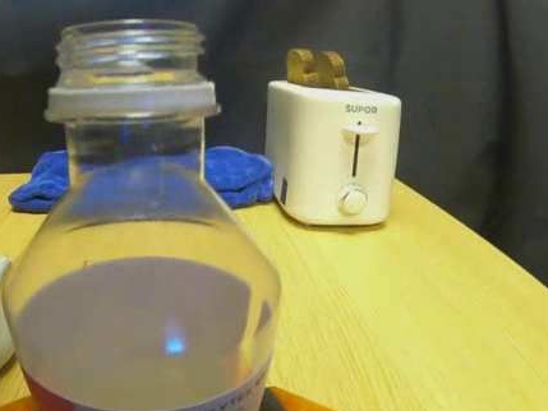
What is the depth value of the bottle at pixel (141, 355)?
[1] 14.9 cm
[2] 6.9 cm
2

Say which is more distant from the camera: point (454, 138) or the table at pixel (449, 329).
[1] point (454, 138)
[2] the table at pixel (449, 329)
1

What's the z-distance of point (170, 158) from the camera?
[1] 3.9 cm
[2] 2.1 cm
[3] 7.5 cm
3

